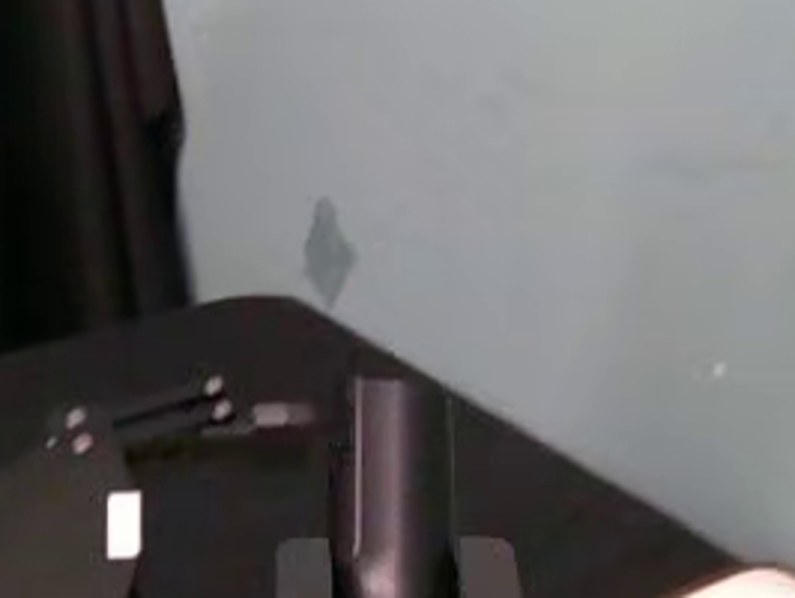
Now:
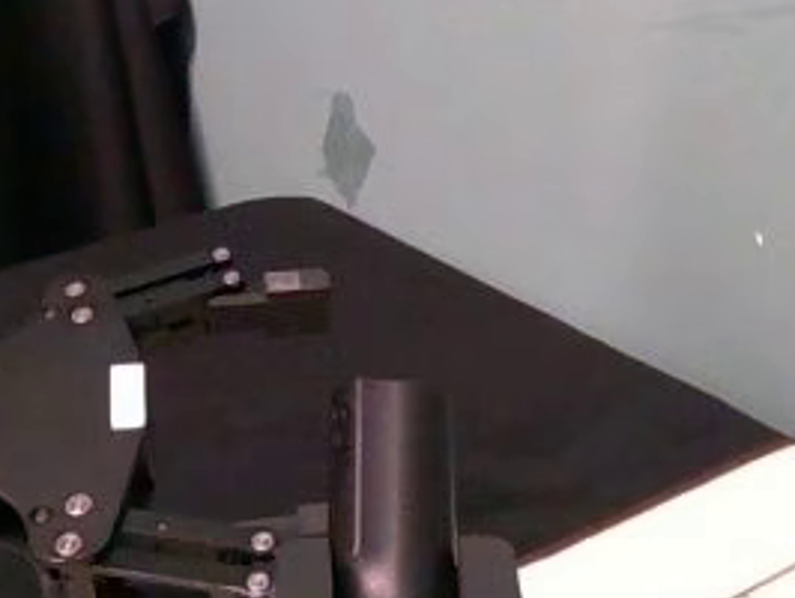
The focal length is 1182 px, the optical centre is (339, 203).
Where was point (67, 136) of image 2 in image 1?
[55, 225]
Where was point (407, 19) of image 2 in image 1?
[392, 137]
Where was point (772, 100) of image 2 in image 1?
[733, 243]
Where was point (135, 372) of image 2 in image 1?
[132, 502]
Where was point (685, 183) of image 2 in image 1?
[651, 314]
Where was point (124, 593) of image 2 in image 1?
out of view
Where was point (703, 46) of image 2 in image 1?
[670, 188]
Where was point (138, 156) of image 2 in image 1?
[125, 248]
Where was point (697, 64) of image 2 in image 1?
[664, 204]
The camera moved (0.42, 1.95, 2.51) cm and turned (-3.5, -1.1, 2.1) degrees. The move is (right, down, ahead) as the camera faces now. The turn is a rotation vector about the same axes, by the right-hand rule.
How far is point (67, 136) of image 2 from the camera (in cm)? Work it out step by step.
In image 1: (55, 225)
Lens distortion: small
Without the rotation = (55, 225) rotated by (3.5, 1.1, -2.1) degrees = (78, 163)
Shift in y = 163 - 136 = 27 px
Pixels from centre = 163 - 203 = -40 px
Depth = (focal length * move down - pixels from centre * move ahead) / shift = (1182 * 1.95 - (-40) * 2.51) / 27 = (2304.9 - (-100.4)) / 27 = 2405.3 / 27 = 89.1 cm
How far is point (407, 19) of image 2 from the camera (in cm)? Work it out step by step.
In image 1: (392, 137)
Lens distortion: small
Without the rotation = (392, 137) rotated by (3.5, 1.1, -2.1) degrees = (411, 62)
Shift in y = 62 - 19 = 43 px
Pixels from centre = 62 - 203 = -141 px
Depth = (focal length * move down - pixels from centre * move ahead) / shift = (1182 * 1.95 - (-141) * 2.51) / 43 = (2304.9 - (-353.91)) / 43 = 2658.81 / 43 = 61.8 cm
